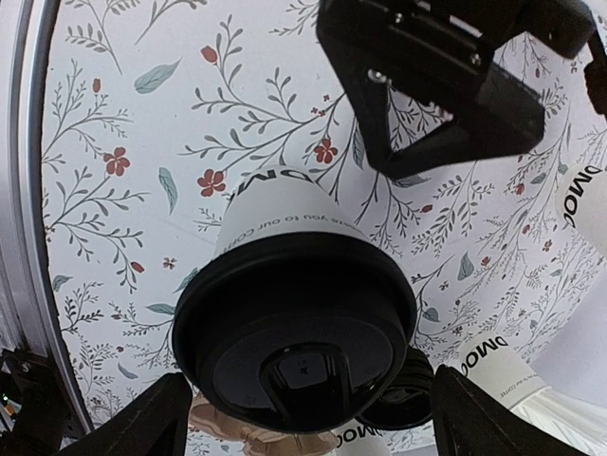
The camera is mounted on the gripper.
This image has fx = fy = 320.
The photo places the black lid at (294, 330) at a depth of 3.4 in.
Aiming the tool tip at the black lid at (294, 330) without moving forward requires 0.2 in to the left and 1.0 in up.
